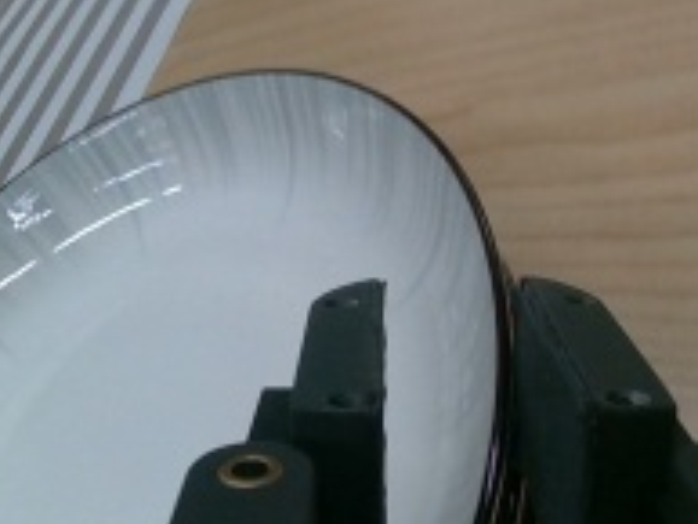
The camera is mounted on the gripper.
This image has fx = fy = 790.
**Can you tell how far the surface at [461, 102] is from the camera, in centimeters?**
21.9 cm.

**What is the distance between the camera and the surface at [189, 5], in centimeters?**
33.4 cm.

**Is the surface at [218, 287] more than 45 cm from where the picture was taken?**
No.

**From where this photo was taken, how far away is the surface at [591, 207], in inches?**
7.0 in.

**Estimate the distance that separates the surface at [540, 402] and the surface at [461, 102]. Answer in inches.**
5.8 in.

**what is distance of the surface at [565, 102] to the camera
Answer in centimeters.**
20.0 cm.

